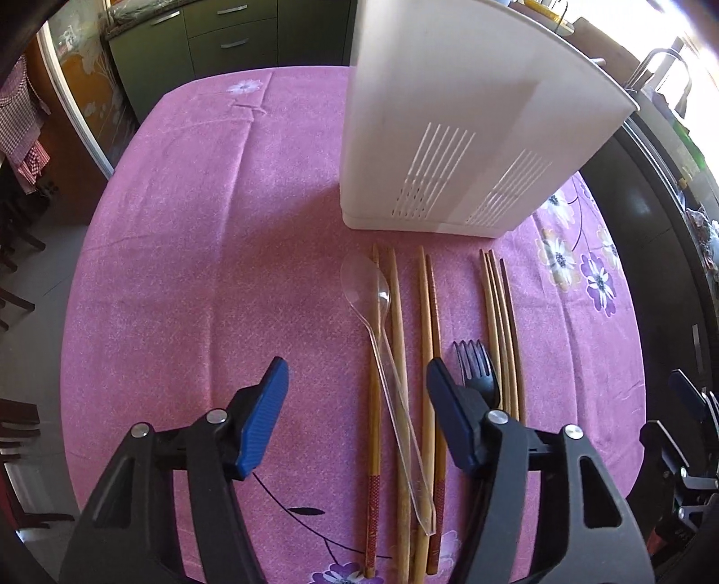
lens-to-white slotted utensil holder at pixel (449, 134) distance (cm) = 10.4
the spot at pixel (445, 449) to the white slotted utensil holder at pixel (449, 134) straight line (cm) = 17.1
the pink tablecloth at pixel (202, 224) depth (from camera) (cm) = 17.5
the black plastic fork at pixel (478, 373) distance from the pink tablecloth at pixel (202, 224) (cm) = 21.5
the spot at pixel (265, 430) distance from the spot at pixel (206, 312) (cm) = 10.2
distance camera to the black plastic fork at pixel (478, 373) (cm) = 15.8
